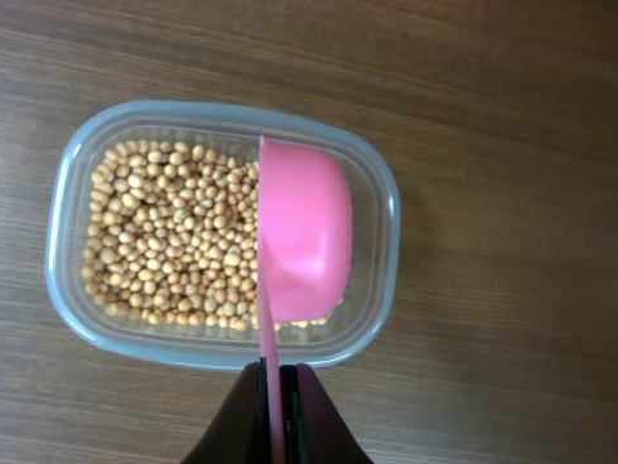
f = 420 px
Between the pink scoop at (304, 208) and the bowl at (227, 128), the more distant from the lens is the bowl.
